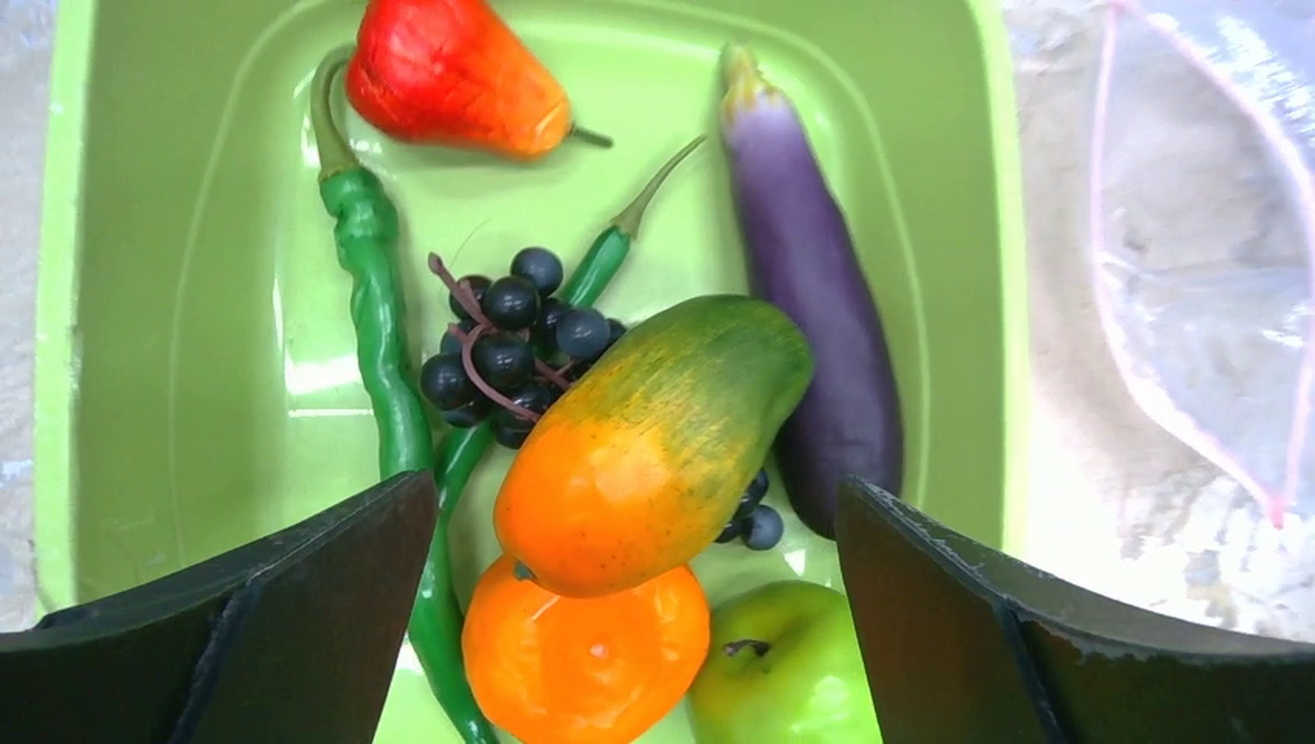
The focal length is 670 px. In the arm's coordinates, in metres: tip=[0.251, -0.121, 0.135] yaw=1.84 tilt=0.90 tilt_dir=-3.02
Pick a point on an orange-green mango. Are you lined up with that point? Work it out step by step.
Orange-green mango: at (652, 442)
Spot straight below the gripper: (617, 473)
Gap right in the picture ≈ 0.009 m
Gap up in the picture ≈ 0.008 m
Picture right, in the arm's axes = (cos(yaw), sin(yaw)) = (cos(1.84), sin(1.84)) = (-0.266, 0.964)
Picture up, in the arm's axes = (-sin(yaw), cos(yaw)) = (-0.964, -0.266)
Move = gap right × picture right + gap up × picture up = 0.009 × (-0.266, 0.964) + 0.008 × (-0.964, -0.266) = (-0.010, 0.007) m
New position = tip + move = (0.251, -0.121) + (-0.010, 0.007) = (0.241, -0.114) m
Distance to move = √((-0.010)² + 0.007²) = 0.012 m
Lined up (within 0.02 m)? 0.012 < 0.02, so yes
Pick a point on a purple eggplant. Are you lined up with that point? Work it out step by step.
Purple eggplant: at (814, 310)
Spot straight below the gripper: (617, 473)
Gap right in the picture ≈ 0.080 m
Gap up in the picture ≈ 0.053 m
Picture right, in the arm's axes = (cos(yaw), sin(yaw)) = (cos(1.84), sin(1.84)) = (-0.266, 0.964)
Picture up, in the arm's axes = (-sin(yaw), cos(yaw)) = (-0.964, -0.266)
Move = gap right × picture right + gap up × picture up = 0.080 × (-0.266, 0.964) + 0.053 × (-0.964, -0.266) = (-0.072, 0.063) m
New position = tip + move = (0.251, -0.121) + (-0.072, 0.063) = (0.179, -0.058) m
Distance to move = √((-0.072)² + 0.063²) = 0.096 m
Lined up (within 0.02 m)? 0.096 ≥ 0.02, so no
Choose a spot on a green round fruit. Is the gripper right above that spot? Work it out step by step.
Green round fruit: at (783, 675)
Spot straight below the gripper: (617, 473)
Gap right in the picture ≈ 0.061 m
Gap up in the picture ≈ -0.072 m
Picture right, in the arm's axes = (cos(yaw), sin(yaw)) = (cos(1.84), sin(1.84)) = (-0.266, 0.964)
Picture up, in the arm's axes = (-sin(yaw), cos(yaw)) = (-0.964, -0.266)
Move = gap right × picture right + gap up × picture up = 0.061 × (-0.266, 0.964) + (-0.072) × (-0.964, -0.266) = (0.053, 0.078) m
New position = tip + move = (0.251, -0.121) + (0.053, 0.078) = (0.304, -0.043) m
Distance to move = √(0.053² + 0.078²) = 0.094 m
Lined up (within 0.02 m)? 0.094 ≥ 0.02, so no
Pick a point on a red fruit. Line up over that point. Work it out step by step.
Red fruit: at (450, 78)
Spot straight below the gripper: (617, 473)
Gap right in the picture ≈ -0.050 m
Gap up in the picture ≈ 0.122 m
Picture right, in the arm's axes = (cos(yaw), sin(yaw)) = (cos(1.84), sin(1.84)) = (-0.266, 0.964)
Picture up, in the arm's axes = (-sin(yaw), cos(yaw)) = (-0.964, -0.266)
Move = gap right × picture right + gap up × picture up = -0.050 × (-0.266, 0.964) + 0.122 × (-0.964, -0.266) = (-0.104, -0.081) m
New position = tip + move = (0.251, -0.121) + (-0.104, -0.081) = (0.147, -0.202) m
Distance to move = √((-0.104)² + (-0.081)²) = 0.132 m
Lined up before moving (within 0.02 m)? 0.132 ≥ 0.02, so no
